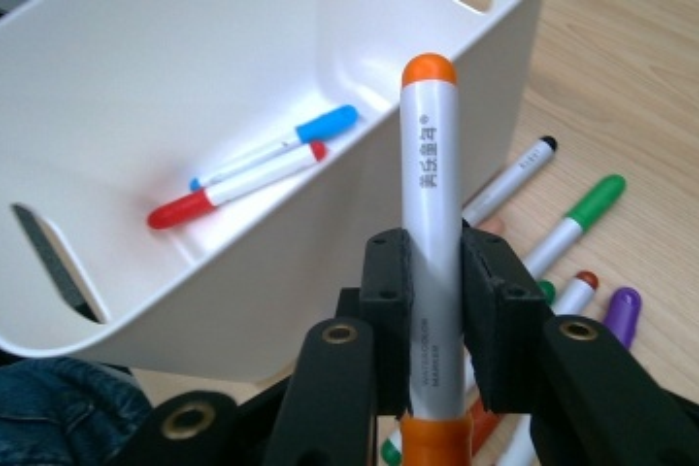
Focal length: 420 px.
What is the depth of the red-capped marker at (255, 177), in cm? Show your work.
True size ≈ 13.2 cm
Opposite edges: (150, 224), (324, 147)
Apparent size = √((324 − 150)² + (224 − 147)²) = 190 px
Depth = focal length × true size ÷ apparent size = 420 × 13.2 ÷ 190 = 29.2 cm
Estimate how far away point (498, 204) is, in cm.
27.6
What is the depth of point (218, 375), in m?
0.195
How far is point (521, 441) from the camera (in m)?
0.214
